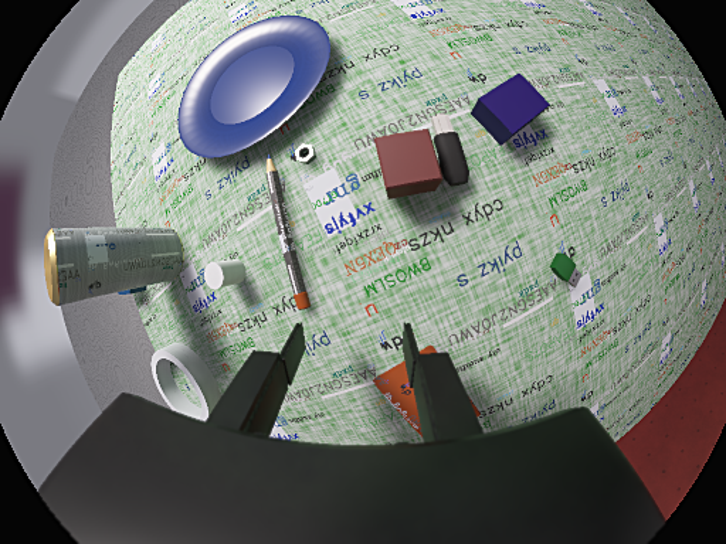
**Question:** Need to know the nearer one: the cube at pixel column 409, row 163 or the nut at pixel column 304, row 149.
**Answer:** The cube, by the look of it.

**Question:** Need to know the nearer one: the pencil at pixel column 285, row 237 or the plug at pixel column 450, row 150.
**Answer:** The plug, by the look of it.

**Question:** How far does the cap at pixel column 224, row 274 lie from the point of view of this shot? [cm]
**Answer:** Around 15.3 cm.

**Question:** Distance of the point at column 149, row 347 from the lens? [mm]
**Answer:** Depth: 1070 mm.

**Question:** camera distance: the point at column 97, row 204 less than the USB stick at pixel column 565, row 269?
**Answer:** No.

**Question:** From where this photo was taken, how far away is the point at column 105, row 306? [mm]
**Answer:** Looks like 1150 mm.

